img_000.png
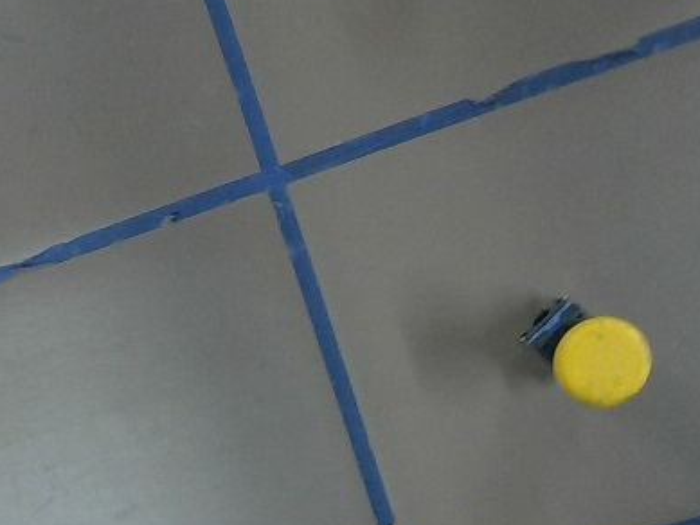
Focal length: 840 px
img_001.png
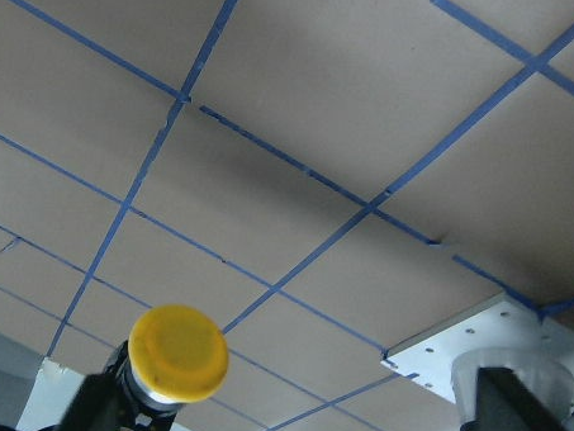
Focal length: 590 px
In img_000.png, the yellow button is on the right.
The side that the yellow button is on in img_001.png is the left.
